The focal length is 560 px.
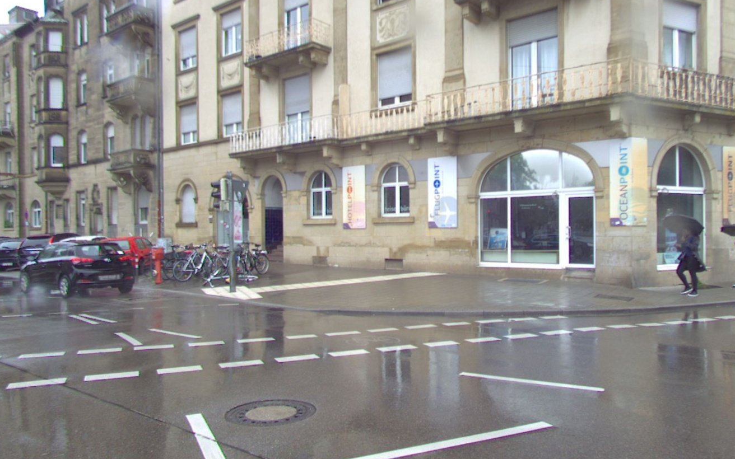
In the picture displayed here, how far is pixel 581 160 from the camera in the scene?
591 inches

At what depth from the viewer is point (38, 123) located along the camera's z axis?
36965 millimetres

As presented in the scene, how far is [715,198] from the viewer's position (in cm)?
1535

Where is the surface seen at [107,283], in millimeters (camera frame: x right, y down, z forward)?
(-6333, 1276, 13920)

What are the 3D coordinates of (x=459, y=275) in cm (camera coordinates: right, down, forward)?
(285, 139, 1715)

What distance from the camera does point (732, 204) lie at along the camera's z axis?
51.2ft

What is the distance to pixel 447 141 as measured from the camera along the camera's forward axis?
55.8 feet

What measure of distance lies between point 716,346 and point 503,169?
303 inches

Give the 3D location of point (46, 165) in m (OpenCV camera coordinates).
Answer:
(-20.33, -3.93, 36.35)

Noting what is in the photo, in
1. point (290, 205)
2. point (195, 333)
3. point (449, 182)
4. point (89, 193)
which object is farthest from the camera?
point (89, 193)

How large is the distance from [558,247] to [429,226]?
4393 millimetres

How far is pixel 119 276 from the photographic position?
46.5ft

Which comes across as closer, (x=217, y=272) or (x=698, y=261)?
(x=698, y=261)

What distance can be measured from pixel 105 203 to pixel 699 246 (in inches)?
1205

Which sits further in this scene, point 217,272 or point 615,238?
point 217,272

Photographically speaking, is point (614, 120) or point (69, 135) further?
point (69, 135)

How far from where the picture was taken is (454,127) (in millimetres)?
16799

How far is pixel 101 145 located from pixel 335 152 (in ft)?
64.0

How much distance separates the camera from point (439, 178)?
17.8 m

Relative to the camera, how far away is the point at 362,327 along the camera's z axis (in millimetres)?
19849

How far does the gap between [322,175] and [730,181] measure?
15.1 m

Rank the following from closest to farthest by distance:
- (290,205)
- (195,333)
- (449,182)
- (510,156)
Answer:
(510,156)
(449,182)
(290,205)
(195,333)

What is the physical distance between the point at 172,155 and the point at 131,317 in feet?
50.6
